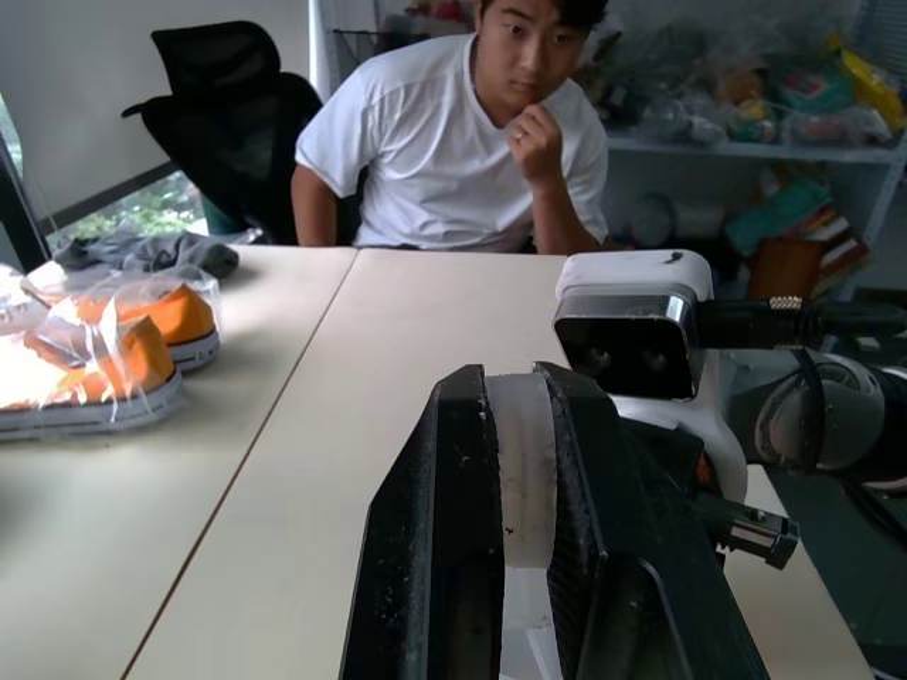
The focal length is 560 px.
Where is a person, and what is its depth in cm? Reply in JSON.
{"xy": [469, 135], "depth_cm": 94.7}
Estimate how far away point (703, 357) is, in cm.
17.4
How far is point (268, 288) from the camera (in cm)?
62.4
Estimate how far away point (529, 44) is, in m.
0.82
